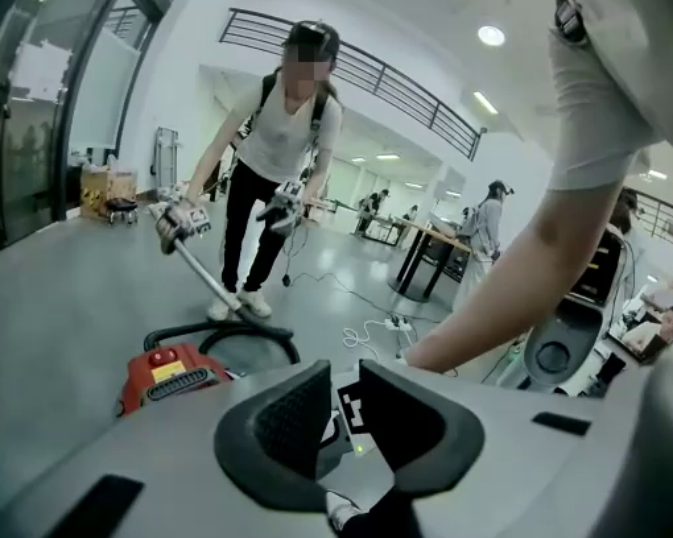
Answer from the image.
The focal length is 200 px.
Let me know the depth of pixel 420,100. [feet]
From the viewpoint of this photo, pixel 420,100 is 12.1 feet away.
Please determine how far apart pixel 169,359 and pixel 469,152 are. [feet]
Measured in 3D, the distance from pixel 169,359 to pixel 469,152 is 23.0 feet.
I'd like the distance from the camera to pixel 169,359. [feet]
From the lens, pixel 169,359 is about 1.0 feet away.
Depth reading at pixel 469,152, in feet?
The z-distance from the camera to pixel 469,152 is 15.3 feet.
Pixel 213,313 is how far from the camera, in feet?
The distance from the camera to pixel 213,313 is 3.2 feet.
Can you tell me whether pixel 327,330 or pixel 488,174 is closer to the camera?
Between pixel 488,174 and pixel 327,330, the nearer to the camera turns out to be pixel 327,330.
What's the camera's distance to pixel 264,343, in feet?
The range from the camera to pixel 264,343 is 3.2 feet.
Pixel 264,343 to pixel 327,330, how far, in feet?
The segment joining pixel 264,343 and pixel 327,330 has a length of 1.5 feet.
